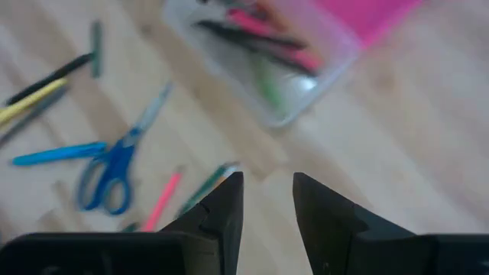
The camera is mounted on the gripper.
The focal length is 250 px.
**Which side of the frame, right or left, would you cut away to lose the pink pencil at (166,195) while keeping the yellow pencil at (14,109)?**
right

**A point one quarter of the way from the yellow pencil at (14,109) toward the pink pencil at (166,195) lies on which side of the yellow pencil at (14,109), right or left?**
right

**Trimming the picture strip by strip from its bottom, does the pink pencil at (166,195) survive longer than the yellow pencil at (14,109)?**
no

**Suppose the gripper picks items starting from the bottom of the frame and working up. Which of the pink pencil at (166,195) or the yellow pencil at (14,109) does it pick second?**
the yellow pencil

